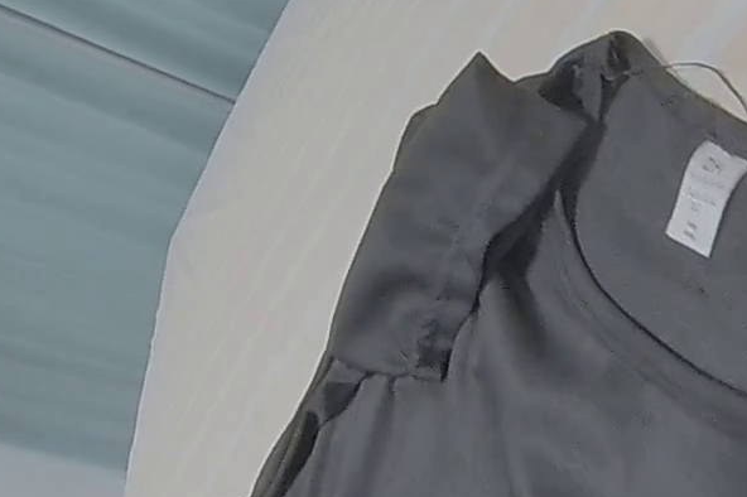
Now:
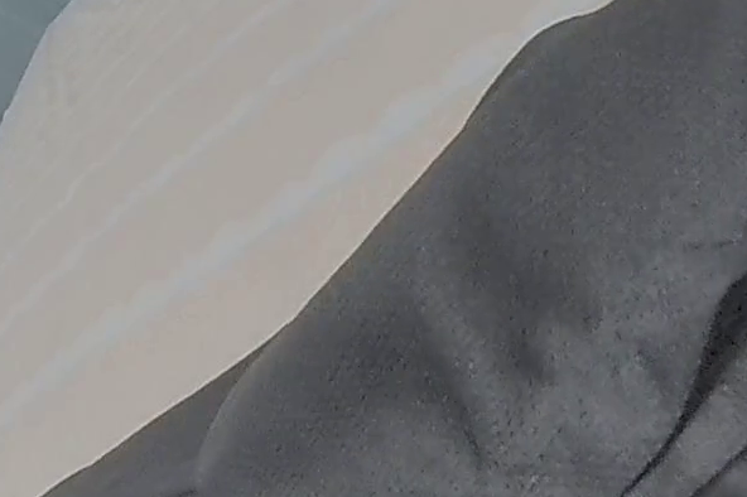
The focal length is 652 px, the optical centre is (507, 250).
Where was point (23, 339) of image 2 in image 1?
[224, 415]
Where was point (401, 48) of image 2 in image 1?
[383, 163]
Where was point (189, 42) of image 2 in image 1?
[284, 203]
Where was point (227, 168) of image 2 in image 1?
[320, 256]
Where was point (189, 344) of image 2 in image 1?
[318, 341]
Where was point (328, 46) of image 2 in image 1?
[354, 175]
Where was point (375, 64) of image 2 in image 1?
[374, 175]
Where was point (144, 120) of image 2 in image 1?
[269, 258]
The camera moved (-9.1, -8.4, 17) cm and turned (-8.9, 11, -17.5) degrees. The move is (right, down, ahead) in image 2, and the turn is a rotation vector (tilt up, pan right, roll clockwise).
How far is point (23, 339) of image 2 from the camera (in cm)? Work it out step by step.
Match in image 1: (224, 415)
Lens distortion: too large to triangulate
Estimated depth ≈ 32.6 cm
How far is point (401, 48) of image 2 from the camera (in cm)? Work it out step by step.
Match in image 1: (383, 163)
Lens distortion: small
Corrected for the turn = (383, 163) rotated by (8.9, -11, 17.5) degrees = (293, -7)
Parallax in x = 293 - 401 = -108 px
Pixels from centre = 293 - 507 = -214 px
Depth = (focal length · move right - pixels from centre · move ahead) / parallax = (652 · (-9.1) - (-214) · 17) / (-108) = (-5933.2 - (-3638)) / (-108) = -2295.2 / (-108) = 21.3 cm
